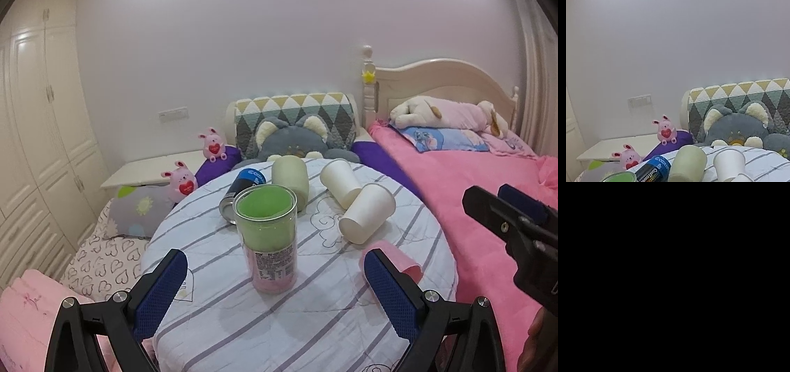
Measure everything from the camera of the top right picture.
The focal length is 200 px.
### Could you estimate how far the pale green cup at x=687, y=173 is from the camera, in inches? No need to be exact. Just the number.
15

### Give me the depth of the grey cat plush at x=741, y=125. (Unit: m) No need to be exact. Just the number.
0.98

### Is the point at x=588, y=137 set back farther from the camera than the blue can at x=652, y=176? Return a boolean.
True

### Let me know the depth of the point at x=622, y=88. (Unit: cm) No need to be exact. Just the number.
167

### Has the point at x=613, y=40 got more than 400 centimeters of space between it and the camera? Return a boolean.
False

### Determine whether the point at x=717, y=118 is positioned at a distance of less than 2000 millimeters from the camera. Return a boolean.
True

